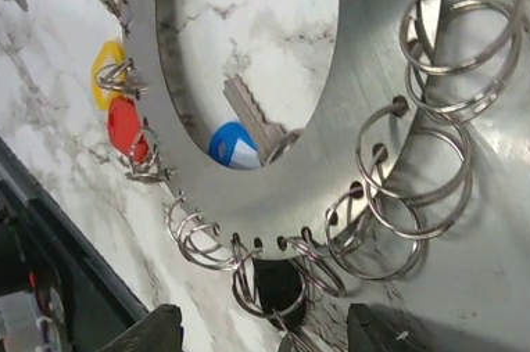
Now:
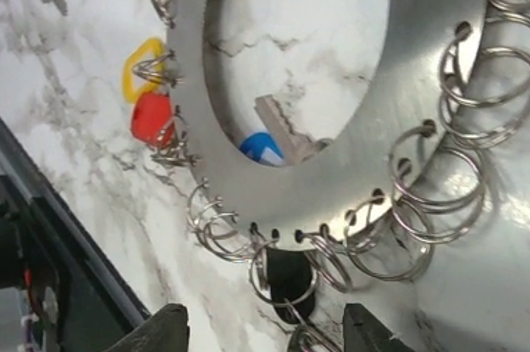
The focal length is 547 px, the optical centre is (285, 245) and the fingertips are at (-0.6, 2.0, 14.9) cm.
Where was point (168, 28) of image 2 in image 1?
[123, 31]
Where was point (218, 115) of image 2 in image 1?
[183, 113]
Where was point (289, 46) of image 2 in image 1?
[245, 23]
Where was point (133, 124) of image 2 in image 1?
[110, 131]
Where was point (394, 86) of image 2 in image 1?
[356, 63]
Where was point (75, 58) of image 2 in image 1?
[41, 54]
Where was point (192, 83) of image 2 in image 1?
[154, 91]
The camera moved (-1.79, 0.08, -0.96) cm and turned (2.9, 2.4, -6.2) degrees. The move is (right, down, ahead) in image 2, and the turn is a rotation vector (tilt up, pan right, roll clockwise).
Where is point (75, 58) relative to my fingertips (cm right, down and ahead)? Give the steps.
In image 1: (41, 54)
Lens distortion: small
Corrected for the turn = (41, 54) rotated by (-2.9, -2.4, 6.2) degrees = (38, 55)
Parallax in x = 38 − 75 = -37 px
Pixels from centre = 38 − 285 = -247 px
Depth = (focal length × move right − pixels from centre × move ahead) / parallax = (547 × (-1.79) − (-247) × (-0.96)) / (-37) = (-979.13 − 237.12) / (-37) = -1216.25 / (-37) = 32.9 cm
Right of the camera ≈ -12.8 cm
Down from the camera ≈ -11.4 cm
Offset = (right, down, depth) − fingertips = (-12.8, -11.4, 32.9) − (-0.6, 2.0, 14.9) = (-12.2, -13.4, 18.0) cm
Between the fingers? no
